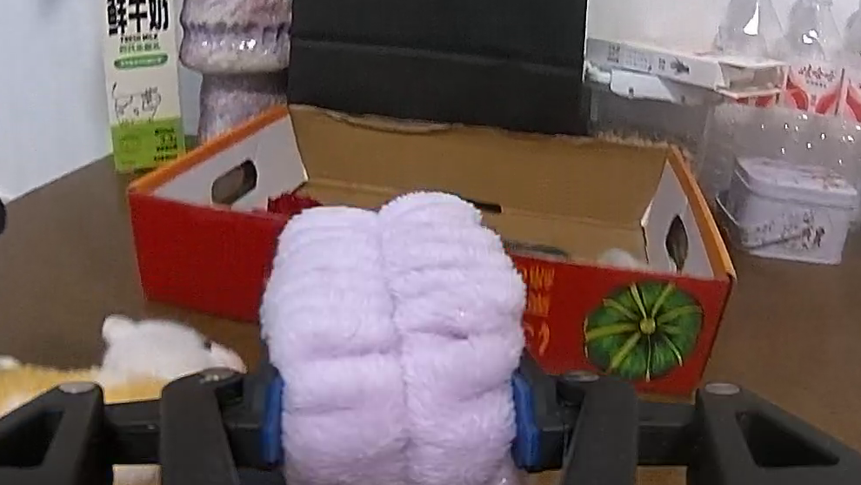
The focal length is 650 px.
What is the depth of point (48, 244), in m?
0.435
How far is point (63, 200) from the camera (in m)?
0.517
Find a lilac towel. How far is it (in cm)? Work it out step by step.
Location: (395, 350)
Endpoints: (268, 357), (520, 357)
Size in the image = 520 - 268 = 252 px
Real size ~ 4.5 cm
Depth = focal length * real size / size in the image = 650 * 4.5 / 252 = 11.6 cm
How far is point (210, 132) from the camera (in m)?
0.610
